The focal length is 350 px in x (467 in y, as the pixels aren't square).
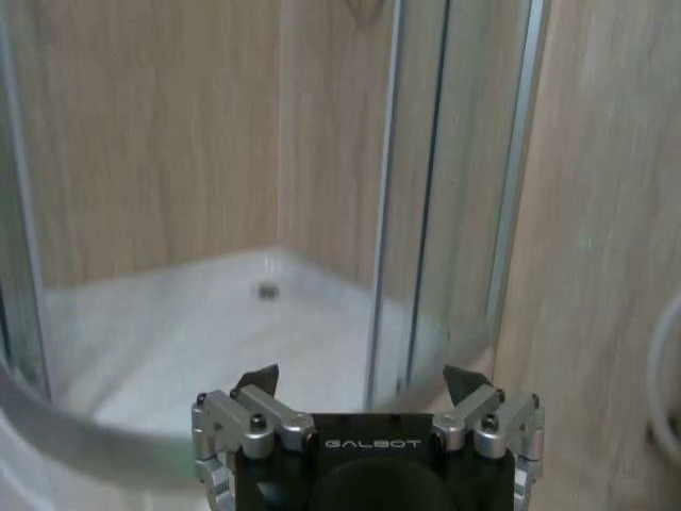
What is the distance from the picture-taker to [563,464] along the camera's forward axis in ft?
2.440

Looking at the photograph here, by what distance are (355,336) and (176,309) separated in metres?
0.467

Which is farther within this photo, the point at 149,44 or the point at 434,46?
the point at 149,44

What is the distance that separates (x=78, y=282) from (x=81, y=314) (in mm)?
130

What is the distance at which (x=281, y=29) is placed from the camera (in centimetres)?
117.6

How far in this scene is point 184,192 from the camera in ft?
3.428

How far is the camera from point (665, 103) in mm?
593

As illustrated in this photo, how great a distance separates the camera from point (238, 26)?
1.082 meters

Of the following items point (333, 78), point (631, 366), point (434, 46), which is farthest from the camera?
point (333, 78)

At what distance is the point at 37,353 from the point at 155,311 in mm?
362

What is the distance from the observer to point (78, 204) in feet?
2.808

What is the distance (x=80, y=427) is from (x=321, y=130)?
0.855 m

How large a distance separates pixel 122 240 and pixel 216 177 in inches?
11.89

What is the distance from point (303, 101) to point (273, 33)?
0.702 feet

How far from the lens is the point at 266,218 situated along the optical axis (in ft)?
4.189

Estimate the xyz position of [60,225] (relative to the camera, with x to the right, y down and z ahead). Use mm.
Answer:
(-677, -59, 826)

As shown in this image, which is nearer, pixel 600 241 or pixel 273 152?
pixel 600 241

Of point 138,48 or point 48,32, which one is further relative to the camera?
point 138,48

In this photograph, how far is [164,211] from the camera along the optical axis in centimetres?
101.3

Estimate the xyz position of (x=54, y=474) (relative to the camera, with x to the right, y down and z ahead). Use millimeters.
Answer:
(-388, 220, 464)

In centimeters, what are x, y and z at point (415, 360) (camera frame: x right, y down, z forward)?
(12.4, 12.9, 58.3)

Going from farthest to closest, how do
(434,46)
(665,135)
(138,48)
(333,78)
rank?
1. (333,78)
2. (138,48)
3. (665,135)
4. (434,46)

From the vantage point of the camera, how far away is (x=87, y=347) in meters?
0.685
